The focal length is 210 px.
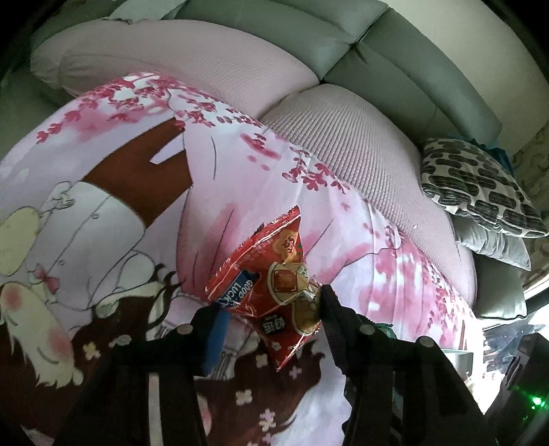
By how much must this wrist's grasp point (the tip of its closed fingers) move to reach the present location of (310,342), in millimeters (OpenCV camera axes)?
(30, 52, 25)

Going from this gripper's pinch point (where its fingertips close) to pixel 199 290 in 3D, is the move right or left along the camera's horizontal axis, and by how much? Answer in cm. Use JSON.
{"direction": "left", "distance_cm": 5.1}

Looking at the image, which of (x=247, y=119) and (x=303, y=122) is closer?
(x=247, y=119)

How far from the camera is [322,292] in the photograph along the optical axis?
0.348ft

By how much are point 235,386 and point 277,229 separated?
112 millimetres

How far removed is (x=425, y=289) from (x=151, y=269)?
0.34 meters

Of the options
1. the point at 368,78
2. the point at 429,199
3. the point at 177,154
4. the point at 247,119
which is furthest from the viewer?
the point at 368,78

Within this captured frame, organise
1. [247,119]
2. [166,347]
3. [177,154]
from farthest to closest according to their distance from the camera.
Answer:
[247,119], [177,154], [166,347]

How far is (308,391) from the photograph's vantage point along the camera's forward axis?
0.14 meters

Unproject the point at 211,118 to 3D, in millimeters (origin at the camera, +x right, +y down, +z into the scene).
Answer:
(-71, -137, 209)

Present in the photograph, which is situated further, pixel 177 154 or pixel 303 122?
pixel 303 122

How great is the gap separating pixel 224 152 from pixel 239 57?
39.0 cm

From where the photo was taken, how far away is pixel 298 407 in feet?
0.41

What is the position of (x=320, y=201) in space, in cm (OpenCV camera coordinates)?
(5.2, -3.8, 22.4)

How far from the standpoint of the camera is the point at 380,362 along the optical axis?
0.180 feet

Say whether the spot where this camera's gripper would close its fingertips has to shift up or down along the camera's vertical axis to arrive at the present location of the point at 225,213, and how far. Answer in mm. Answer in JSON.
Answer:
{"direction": "up", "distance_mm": 53}

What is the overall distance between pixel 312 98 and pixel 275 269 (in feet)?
1.45

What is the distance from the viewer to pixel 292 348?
108mm

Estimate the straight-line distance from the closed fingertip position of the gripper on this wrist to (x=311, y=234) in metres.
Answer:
0.09

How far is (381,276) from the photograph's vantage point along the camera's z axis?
0.22 m

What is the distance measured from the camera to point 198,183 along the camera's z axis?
164 millimetres

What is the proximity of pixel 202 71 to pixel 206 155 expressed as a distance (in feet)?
0.86

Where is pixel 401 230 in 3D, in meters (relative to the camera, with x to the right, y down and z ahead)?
(0.205, -0.010, 0.292)

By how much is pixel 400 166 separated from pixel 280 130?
27.3cm

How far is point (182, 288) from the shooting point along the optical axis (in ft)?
0.43

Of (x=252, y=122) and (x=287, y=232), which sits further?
(x=252, y=122)

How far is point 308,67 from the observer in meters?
0.58
